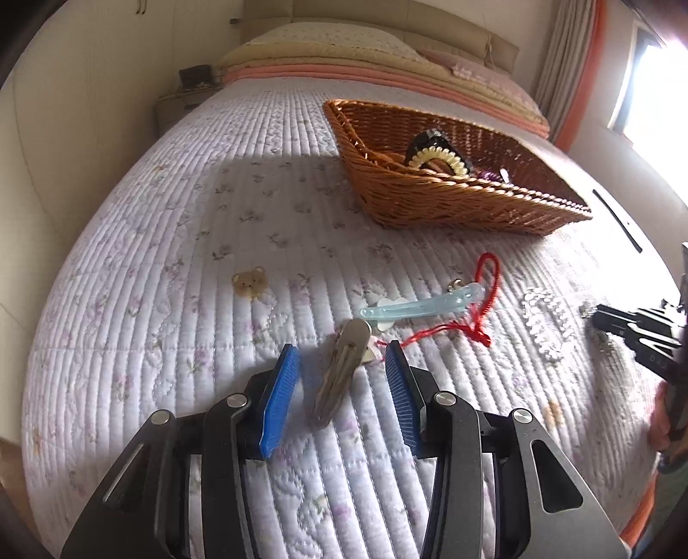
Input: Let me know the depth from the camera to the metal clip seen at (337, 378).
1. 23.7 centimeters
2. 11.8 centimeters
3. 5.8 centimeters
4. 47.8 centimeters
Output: 2. 11.8 centimeters
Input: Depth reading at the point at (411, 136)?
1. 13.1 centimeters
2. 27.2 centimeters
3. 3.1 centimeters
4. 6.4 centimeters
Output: 2. 27.2 centimeters
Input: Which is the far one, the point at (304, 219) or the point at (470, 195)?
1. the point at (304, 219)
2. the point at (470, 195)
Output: 1. the point at (304, 219)
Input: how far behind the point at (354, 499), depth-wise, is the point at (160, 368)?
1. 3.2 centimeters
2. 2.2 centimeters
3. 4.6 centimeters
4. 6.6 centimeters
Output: 2. 2.2 centimeters
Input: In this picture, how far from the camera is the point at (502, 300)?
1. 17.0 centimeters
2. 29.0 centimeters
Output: 1. 17.0 centimeters
